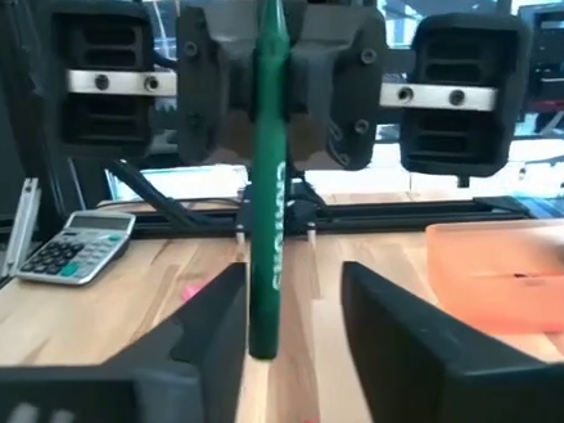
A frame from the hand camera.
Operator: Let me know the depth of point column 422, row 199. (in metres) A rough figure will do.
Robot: 0.73 m
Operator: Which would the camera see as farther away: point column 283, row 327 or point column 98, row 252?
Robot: point column 98, row 252
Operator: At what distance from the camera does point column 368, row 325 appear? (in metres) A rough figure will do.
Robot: 0.09 m
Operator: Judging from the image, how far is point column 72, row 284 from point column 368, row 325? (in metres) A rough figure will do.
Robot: 0.53 m
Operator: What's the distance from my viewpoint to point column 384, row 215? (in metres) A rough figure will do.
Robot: 0.66 m
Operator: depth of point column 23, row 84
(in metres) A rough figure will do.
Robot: 0.55 m
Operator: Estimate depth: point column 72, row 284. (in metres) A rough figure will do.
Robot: 0.52 m
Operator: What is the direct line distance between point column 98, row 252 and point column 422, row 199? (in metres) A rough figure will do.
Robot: 0.53 m
